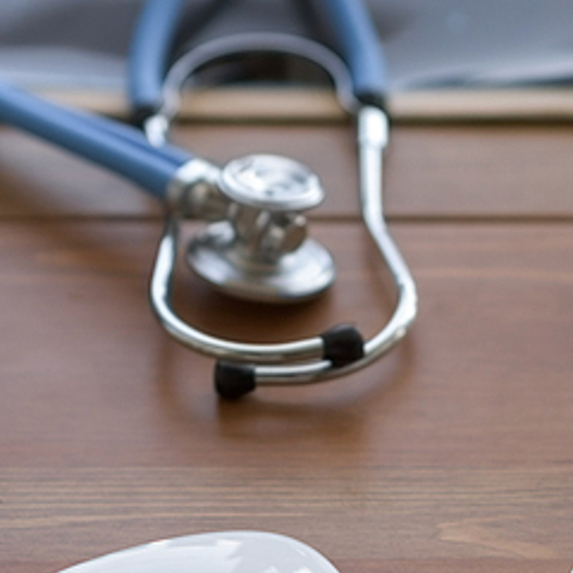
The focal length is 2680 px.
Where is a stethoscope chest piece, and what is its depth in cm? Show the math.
Pixel: (266, 232)
Opposite edges: (263, 299), (268, 153)
Apparent size = √((268 − 263)² + (299 − 153)²) = 146 px
Physical size ≈ 5.3 cm
Depth = focal length × physical size ÷ apparent size = 2680 × 5.3 ÷ 146 = 97.3 cm
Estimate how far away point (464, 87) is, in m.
1.093
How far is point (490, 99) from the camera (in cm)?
108.8
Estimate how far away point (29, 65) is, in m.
1.097
